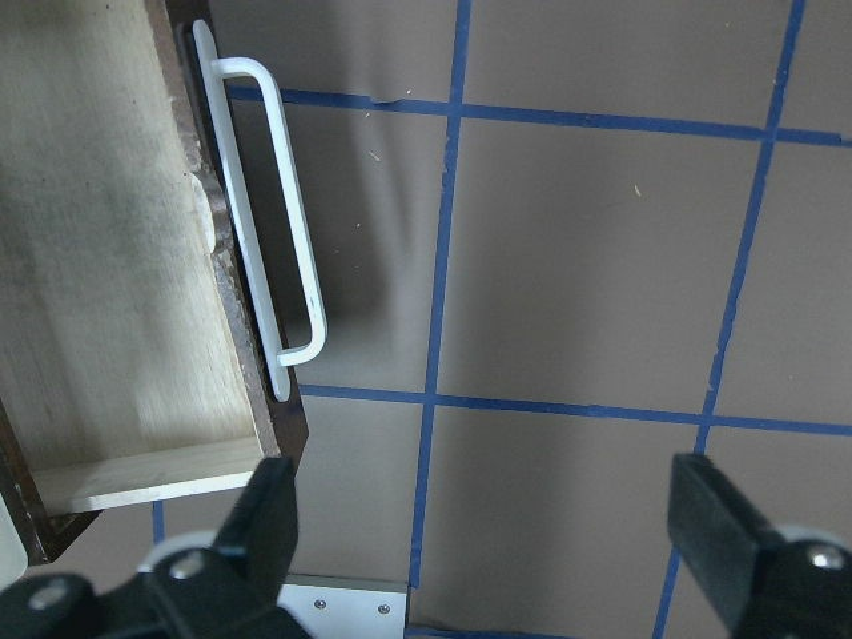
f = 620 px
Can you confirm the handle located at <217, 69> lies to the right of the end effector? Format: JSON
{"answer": false}

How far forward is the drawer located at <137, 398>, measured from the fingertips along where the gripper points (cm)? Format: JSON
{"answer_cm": 23.7}

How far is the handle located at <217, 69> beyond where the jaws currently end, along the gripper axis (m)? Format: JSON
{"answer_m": 0.181}

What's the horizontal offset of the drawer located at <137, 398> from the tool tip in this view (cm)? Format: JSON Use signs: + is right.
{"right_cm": -21.3}

